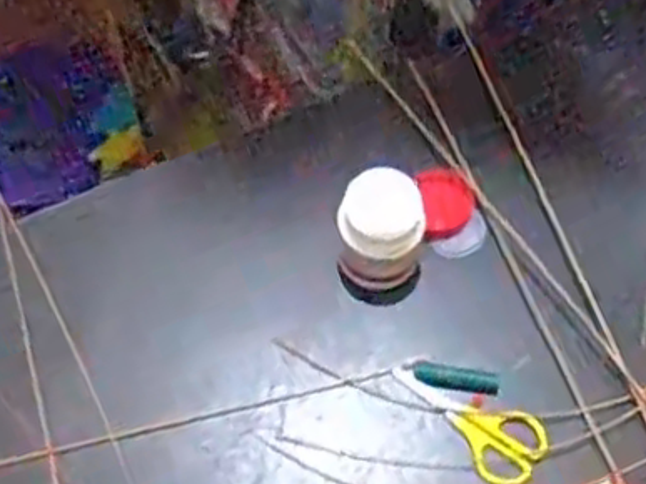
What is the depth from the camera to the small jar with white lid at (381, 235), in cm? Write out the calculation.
Edge pixels: (383, 166), (383, 305)
True span parallel to the image plane ≈ 9.6 cm
Span in the image = 305 - 166 = 139 px
Focal length ≈ 1020 px
Distance = focal length * true span / span in the image = 1020 * 9.6 / 139 = 70.4 cm
